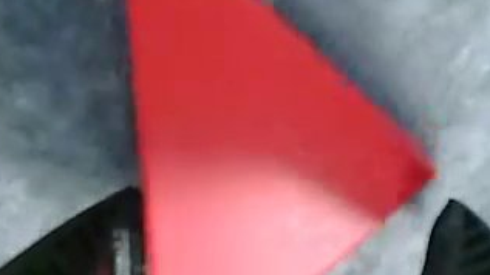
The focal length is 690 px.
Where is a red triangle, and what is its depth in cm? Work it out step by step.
Location: (245, 158)
Opposite edges: (137, 142), (391, 118)
Apparent span = √((391 - 137)² + (142 - 118)²) = 255 px
Actual span ≈ 3.9 cm
Distance = focal length · actual span / apparent span = 690 · 3.9 / 255 = 10.6 cm
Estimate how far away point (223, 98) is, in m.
0.104
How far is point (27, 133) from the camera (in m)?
0.121
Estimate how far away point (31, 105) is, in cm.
11.9
